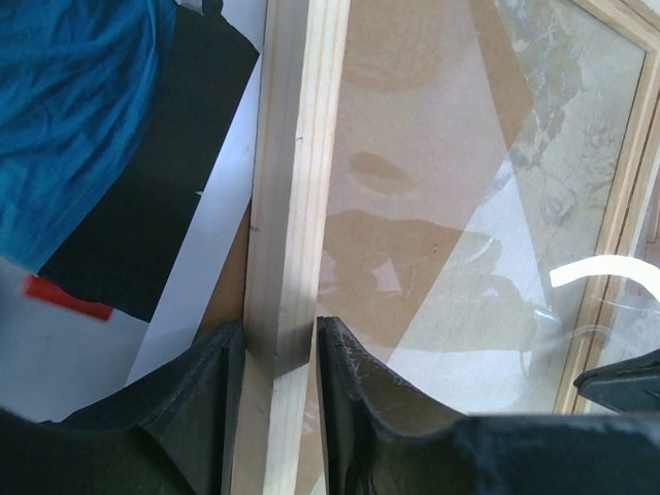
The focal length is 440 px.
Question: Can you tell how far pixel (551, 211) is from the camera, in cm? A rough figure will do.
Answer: around 29 centimetres

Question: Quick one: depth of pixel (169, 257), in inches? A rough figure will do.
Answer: around 5 inches

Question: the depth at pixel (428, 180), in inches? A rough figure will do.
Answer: around 8 inches

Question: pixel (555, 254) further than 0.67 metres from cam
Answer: no

